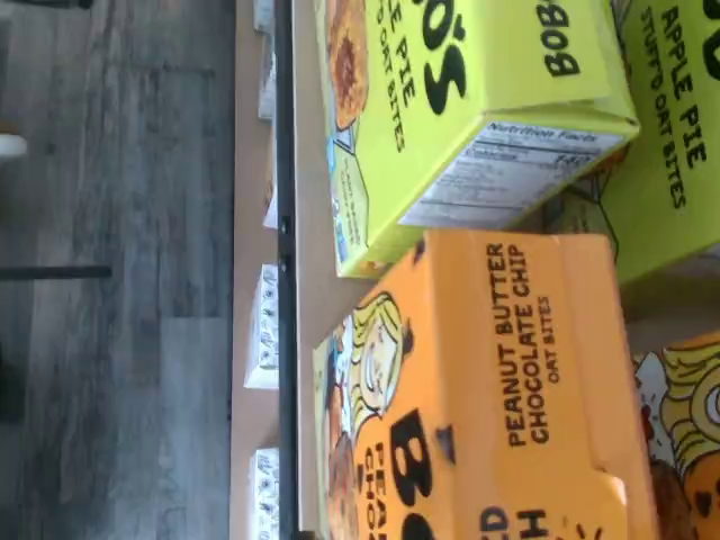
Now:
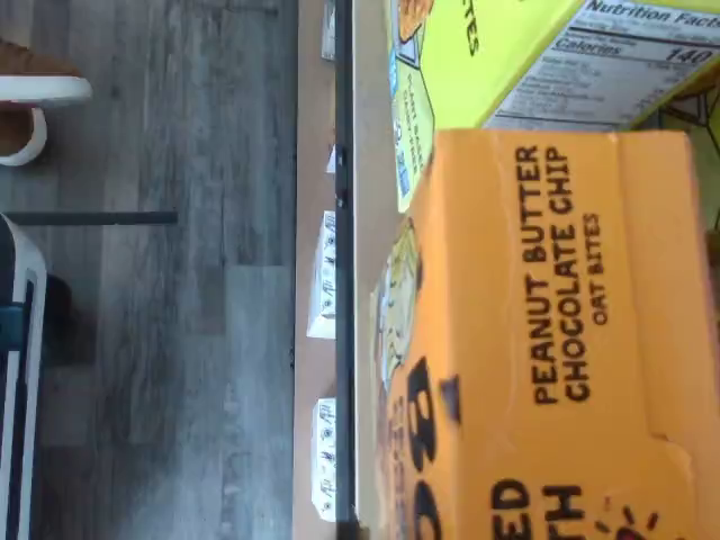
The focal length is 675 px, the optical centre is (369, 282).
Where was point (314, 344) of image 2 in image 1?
[251, 395]
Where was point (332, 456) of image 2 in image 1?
[271, 506]
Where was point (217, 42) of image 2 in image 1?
[154, 100]
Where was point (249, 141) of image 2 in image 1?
[185, 195]
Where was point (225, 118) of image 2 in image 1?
[162, 173]
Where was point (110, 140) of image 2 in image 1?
[44, 194]
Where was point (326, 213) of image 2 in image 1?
[264, 266]
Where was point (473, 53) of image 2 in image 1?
[400, 150]
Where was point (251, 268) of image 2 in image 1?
[187, 320]
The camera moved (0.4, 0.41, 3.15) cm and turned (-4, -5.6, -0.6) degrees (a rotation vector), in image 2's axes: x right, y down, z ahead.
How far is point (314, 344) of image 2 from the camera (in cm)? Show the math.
In image 1: (251, 395)
Lens distortion: small
Without the rotation = (251, 395) rotated by (4, 5.6, 0.6) degrees = (318, 345)
Parallax in x = 318 - 314 = 4 px, too small to triangulate
Estimated depth: about 92.0 cm
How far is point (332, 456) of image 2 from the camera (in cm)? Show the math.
In image 1: (271, 506)
Lens distortion: small
Without the rotation = (271, 506) rotated by (4, 5.6, 0.6) degrees = (337, 452)
Parallax in x = 337 - 332 = 5 px, too small to triangulate
Estimated depth: about 70.3 cm
